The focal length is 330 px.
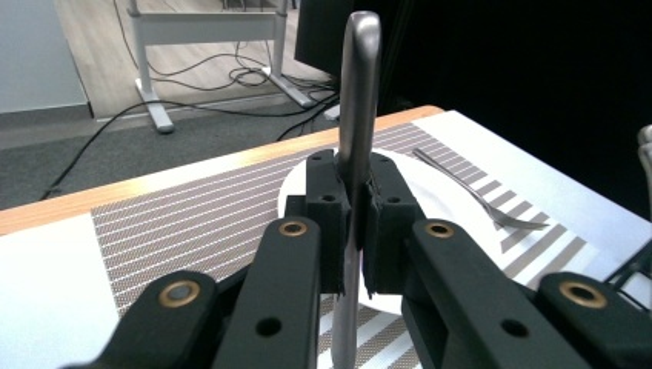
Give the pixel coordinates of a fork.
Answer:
(482, 199)

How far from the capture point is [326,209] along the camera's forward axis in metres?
0.082

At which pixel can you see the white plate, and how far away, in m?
(442, 197), 0.360 m

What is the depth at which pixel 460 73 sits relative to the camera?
1.424 metres

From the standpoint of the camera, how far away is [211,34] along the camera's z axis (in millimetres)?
1691

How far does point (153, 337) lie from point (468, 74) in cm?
155.9

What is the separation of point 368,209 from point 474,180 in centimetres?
40.1

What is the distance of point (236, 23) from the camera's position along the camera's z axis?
1.734m

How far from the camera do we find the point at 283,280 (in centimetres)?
6.0

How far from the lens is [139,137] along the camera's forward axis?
142.2 centimetres

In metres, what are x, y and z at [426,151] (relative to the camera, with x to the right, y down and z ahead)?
(0.149, -0.047, 0.484)

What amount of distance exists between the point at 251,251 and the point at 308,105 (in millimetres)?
1670

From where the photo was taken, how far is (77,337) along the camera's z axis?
0.727 feet

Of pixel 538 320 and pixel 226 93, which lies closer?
pixel 538 320

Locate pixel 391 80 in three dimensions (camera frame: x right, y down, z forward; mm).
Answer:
(330, -508, 1636)

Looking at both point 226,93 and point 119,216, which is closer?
point 119,216

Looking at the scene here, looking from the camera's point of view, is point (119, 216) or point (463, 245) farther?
point (119, 216)

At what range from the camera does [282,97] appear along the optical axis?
6.330 feet

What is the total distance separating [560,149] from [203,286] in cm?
137.9
